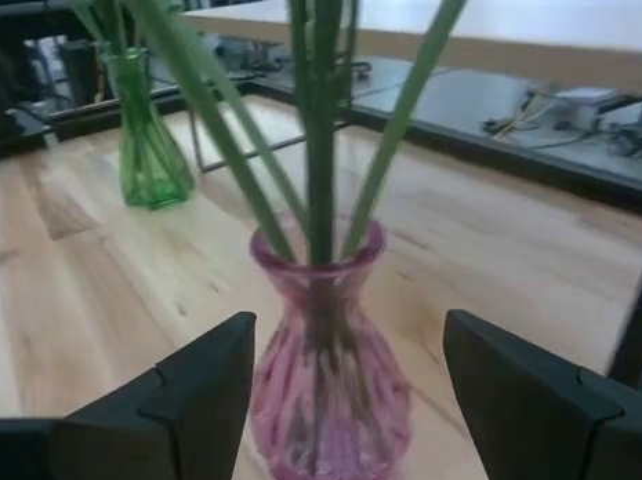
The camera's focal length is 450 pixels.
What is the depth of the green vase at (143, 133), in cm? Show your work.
Real span ≈ 12.8 cm
Edges: (124, 54), (162, 206)
Span in pixels = sqrt((162 - 124)^2 + (206 - 54)^2) = 157 px
Depth = focal length * real span / span in pixels = 450 * 12.8 / 157 = 36.7 cm
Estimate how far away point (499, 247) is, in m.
0.31
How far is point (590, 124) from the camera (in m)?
2.80
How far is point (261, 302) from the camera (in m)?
0.28
